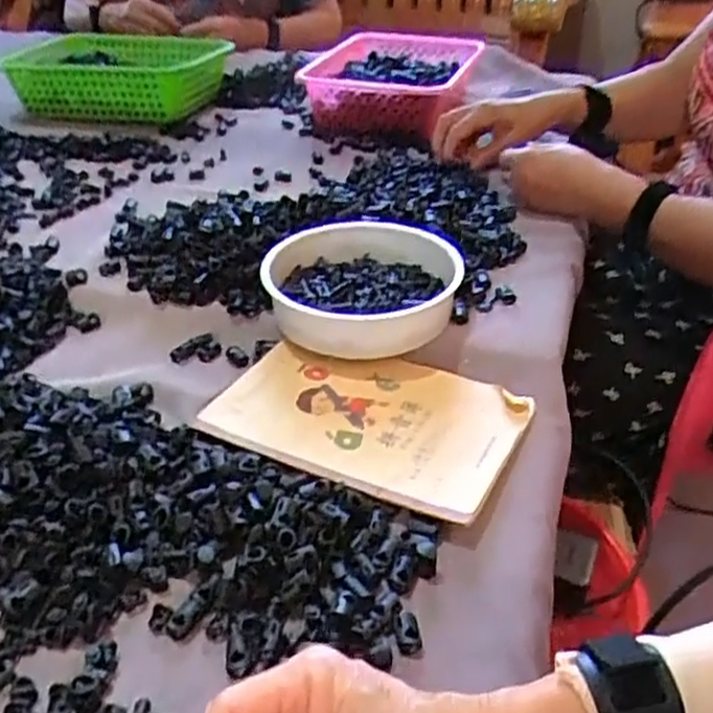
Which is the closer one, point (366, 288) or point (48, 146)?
point (366, 288)

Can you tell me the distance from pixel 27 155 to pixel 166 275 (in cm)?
43.0

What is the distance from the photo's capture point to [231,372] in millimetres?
593

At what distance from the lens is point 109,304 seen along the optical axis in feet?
2.163

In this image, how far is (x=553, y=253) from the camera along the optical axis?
732 millimetres

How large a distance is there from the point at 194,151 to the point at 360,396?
0.541m

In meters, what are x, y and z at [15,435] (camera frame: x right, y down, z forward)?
(-0.217, 0.050, 0.472)

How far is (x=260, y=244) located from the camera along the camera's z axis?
0.680 meters

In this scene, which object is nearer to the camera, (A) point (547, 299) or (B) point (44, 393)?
(B) point (44, 393)

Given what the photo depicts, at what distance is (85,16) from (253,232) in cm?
97.4

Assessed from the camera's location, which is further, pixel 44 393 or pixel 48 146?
pixel 48 146

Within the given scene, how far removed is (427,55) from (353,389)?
0.948 m

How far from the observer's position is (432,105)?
1052 mm

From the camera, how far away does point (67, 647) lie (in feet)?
1.291

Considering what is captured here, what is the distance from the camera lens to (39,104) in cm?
104.7

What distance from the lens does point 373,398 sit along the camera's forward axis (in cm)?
54.9

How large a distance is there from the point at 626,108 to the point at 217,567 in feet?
2.744

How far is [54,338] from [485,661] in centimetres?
44.1

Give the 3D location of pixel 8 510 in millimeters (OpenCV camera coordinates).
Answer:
(-207, 92, 442)

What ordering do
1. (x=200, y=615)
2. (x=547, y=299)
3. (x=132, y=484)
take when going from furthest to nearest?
(x=547, y=299)
(x=132, y=484)
(x=200, y=615)

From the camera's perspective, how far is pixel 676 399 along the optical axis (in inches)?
30.73

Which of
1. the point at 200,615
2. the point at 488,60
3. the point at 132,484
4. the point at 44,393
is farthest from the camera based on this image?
the point at 488,60

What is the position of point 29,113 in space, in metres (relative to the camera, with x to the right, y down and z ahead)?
(-0.468, -0.348, 1.061)
